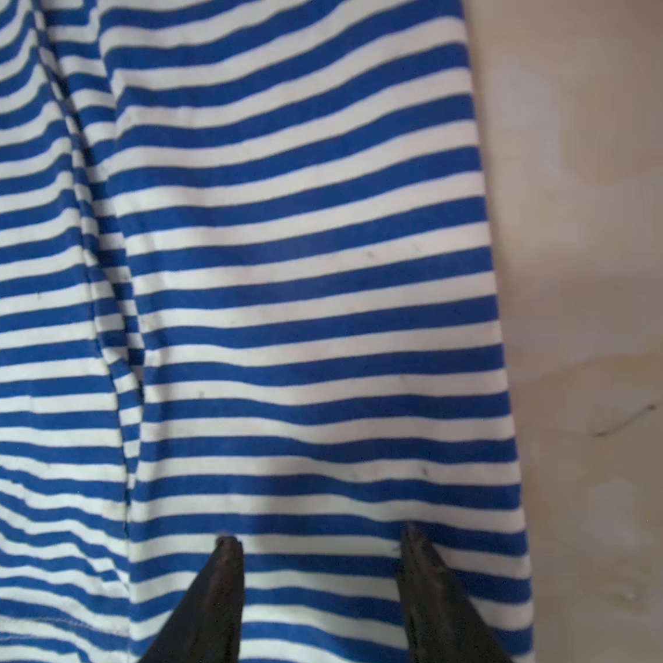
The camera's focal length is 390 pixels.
How distant is the striped cloth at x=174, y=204 from the gripper fingertips?
[A] 3 inches [B] 2 inches
=> A
